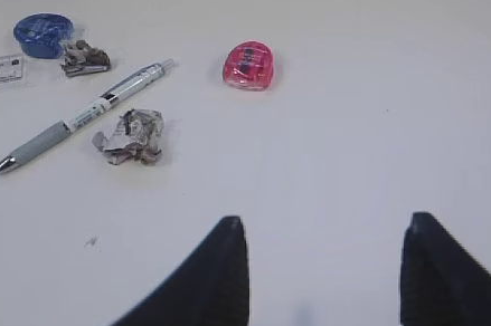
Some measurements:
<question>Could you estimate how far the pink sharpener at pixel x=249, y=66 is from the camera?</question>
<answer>0.430 m</answer>
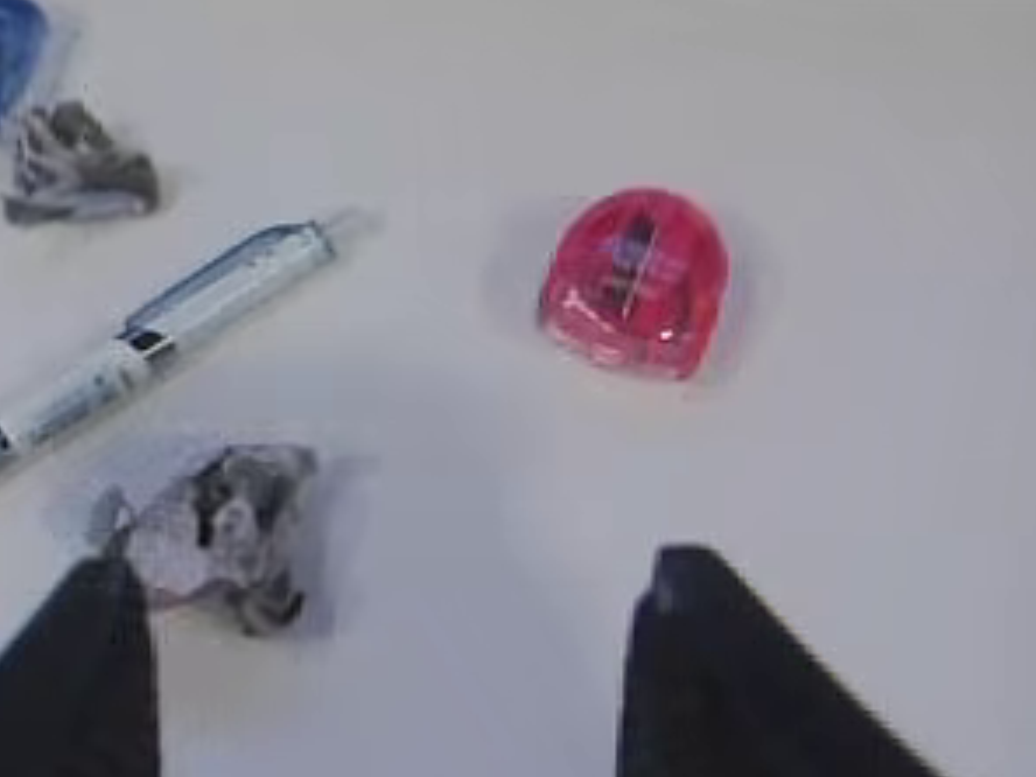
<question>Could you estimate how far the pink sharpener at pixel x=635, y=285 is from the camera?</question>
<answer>0.365 m</answer>
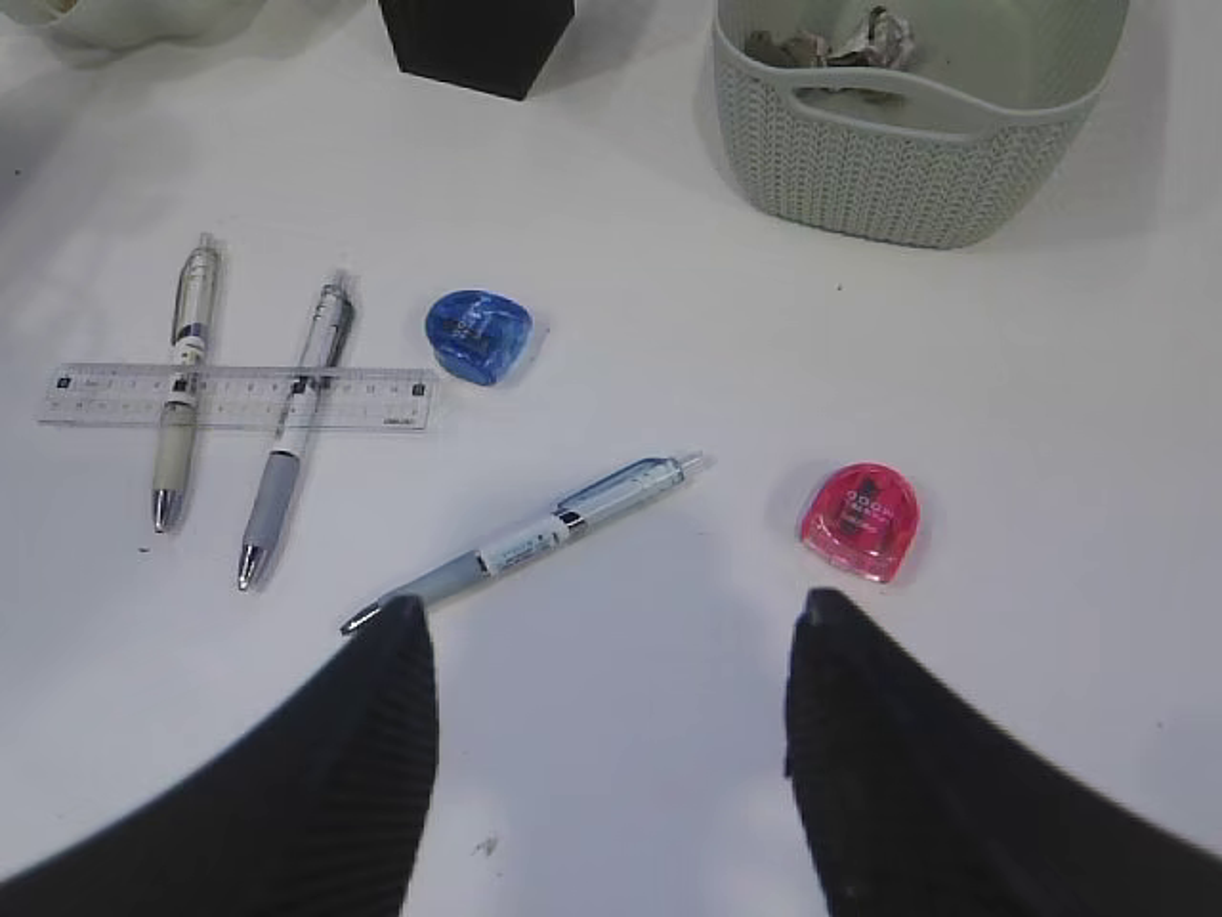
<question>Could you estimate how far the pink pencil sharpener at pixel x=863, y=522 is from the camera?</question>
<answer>0.338 m</answer>
